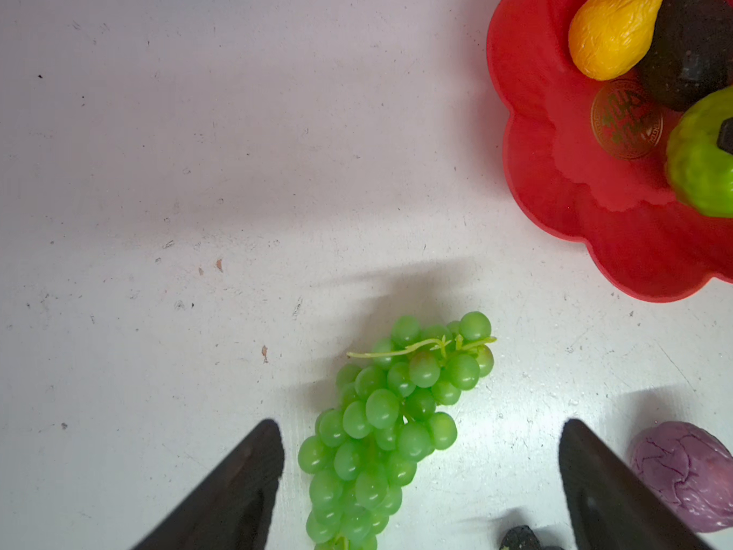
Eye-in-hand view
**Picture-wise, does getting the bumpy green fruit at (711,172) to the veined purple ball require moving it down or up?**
down

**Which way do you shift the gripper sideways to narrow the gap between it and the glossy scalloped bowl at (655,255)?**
right

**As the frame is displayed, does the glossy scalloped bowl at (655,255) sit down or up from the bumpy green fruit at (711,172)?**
down

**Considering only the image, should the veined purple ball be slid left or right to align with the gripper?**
left

